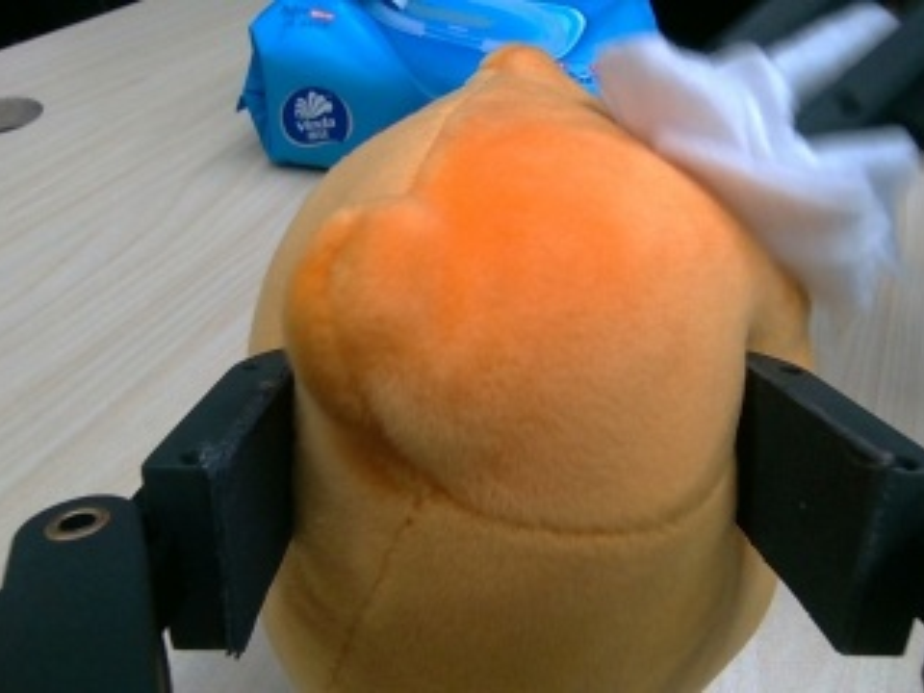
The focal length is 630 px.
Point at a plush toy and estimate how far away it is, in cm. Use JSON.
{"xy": [509, 379], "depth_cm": 6.7}
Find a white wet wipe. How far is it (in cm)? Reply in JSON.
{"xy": [772, 160], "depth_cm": 8.8}
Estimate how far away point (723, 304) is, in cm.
7.4
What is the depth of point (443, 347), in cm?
6.7
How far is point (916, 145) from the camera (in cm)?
9.4
